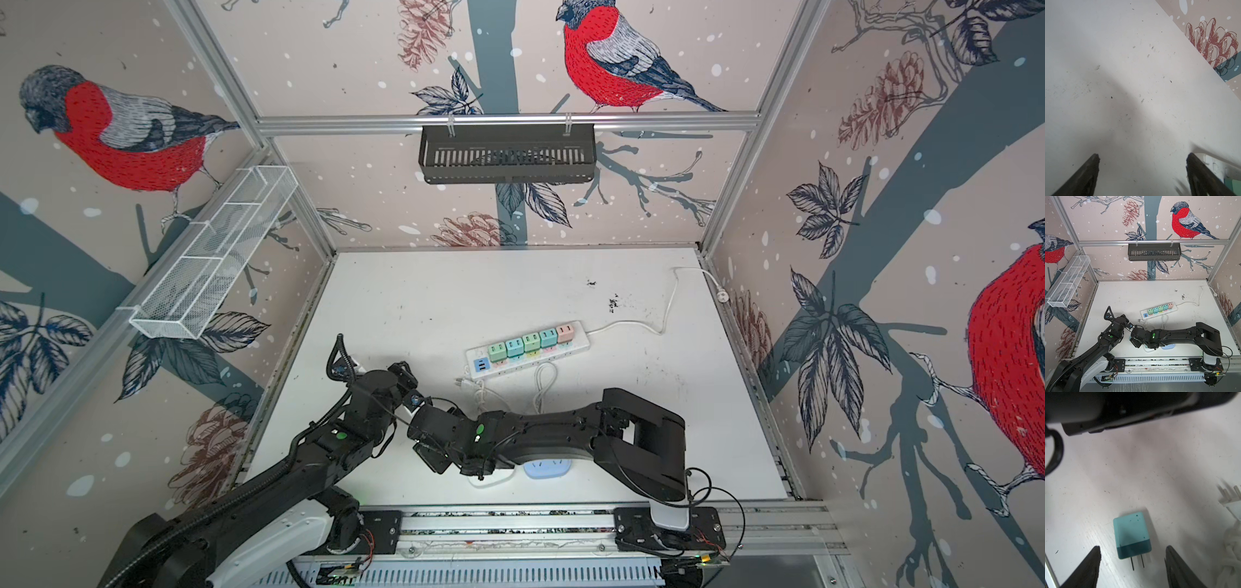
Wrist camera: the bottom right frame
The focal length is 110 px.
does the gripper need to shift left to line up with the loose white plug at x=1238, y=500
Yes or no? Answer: No
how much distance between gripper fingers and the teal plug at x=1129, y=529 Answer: 3.9 cm
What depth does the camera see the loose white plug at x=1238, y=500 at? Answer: 13.8 cm
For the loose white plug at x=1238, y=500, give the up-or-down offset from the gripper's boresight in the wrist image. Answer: Up: 1.2 cm
